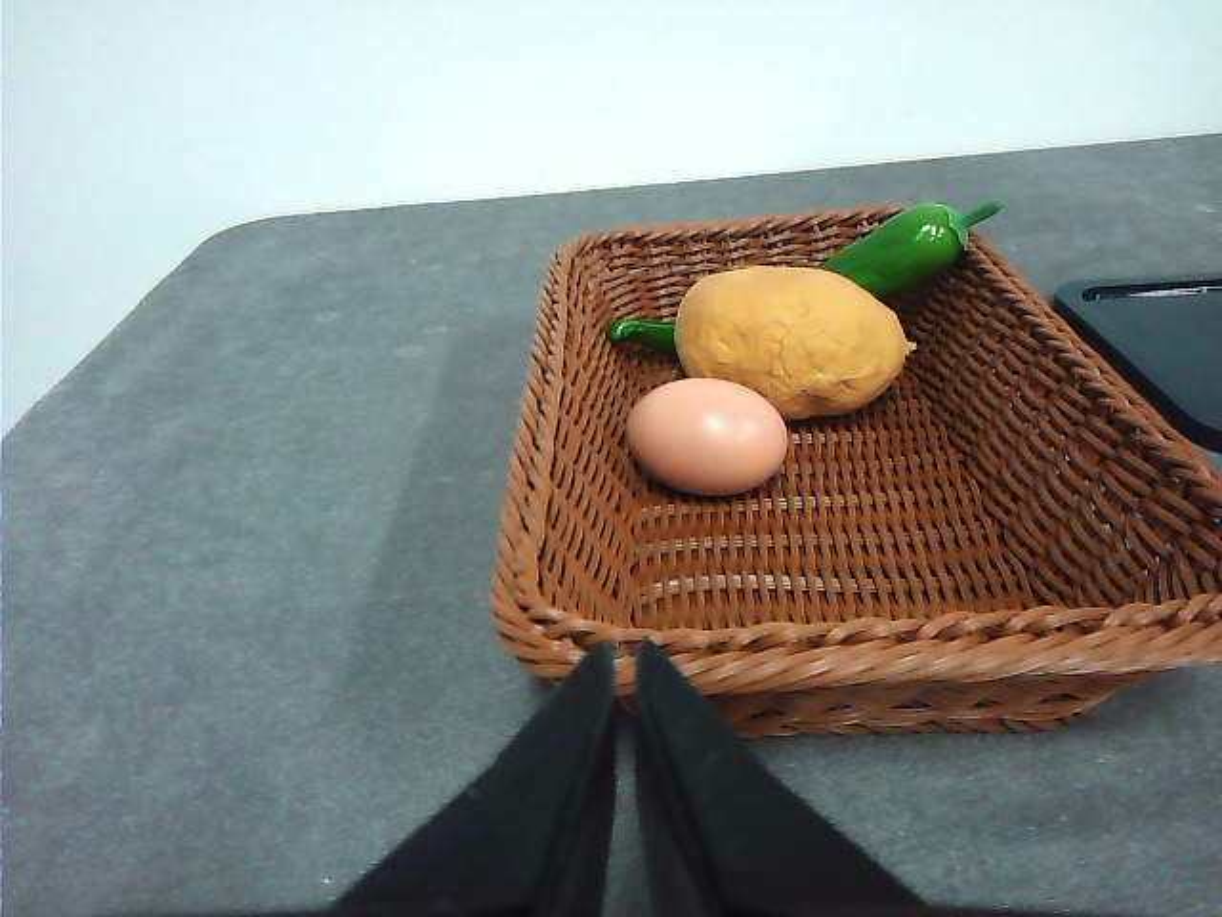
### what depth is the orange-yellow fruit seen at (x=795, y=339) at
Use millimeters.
Depth: 333 mm.

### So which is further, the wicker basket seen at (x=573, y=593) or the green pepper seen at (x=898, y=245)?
The green pepper is further.

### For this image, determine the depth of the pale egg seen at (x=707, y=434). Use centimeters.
Looks like 30.9 cm.

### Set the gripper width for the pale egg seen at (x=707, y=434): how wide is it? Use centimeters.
Around 5.9 cm, I'd say.

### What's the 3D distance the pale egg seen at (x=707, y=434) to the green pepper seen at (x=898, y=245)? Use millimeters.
About 143 mm, straight-line.

